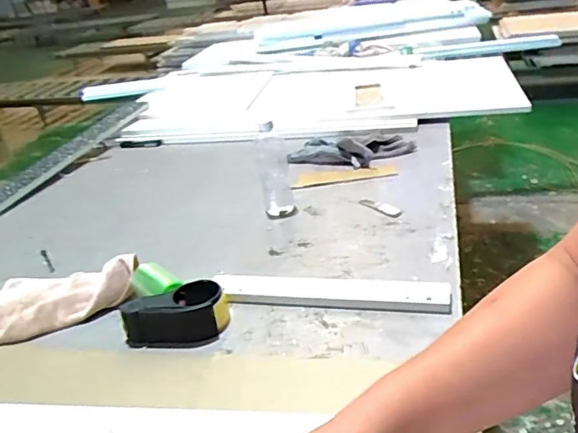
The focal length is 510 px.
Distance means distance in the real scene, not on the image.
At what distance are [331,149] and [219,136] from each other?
1.202 feet

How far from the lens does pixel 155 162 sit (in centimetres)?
136.4

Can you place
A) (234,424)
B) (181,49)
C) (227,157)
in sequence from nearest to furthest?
(234,424)
(227,157)
(181,49)

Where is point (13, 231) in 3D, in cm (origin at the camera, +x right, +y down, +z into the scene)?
(-56.8, 3.1, 108.4)

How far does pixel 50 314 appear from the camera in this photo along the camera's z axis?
2.695 feet

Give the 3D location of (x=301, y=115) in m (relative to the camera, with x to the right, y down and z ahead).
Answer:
(0.045, -0.357, 1.813)

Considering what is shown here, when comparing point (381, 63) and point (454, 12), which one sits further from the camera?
point (454, 12)

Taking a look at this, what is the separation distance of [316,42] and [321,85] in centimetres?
25.3

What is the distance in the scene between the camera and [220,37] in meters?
2.556

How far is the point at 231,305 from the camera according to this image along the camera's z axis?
816mm

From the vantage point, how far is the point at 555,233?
1969mm

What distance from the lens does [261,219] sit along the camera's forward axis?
104.7 centimetres

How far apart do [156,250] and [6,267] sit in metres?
0.291

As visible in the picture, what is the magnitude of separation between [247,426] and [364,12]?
8.507 feet

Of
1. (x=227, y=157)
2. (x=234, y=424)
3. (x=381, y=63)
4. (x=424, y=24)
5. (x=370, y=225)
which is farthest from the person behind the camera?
(x=424, y=24)

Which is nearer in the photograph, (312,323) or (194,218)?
(312,323)

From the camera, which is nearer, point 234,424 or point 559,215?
point 234,424

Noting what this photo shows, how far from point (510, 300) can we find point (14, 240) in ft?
3.293

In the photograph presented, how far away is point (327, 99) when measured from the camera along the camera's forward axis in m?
1.810

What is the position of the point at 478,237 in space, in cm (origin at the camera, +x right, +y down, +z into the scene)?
(76.7, 8.7, 205.4)

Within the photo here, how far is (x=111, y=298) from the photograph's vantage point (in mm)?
842

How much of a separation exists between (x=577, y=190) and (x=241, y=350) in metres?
1.957

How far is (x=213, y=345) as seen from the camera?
2.462ft
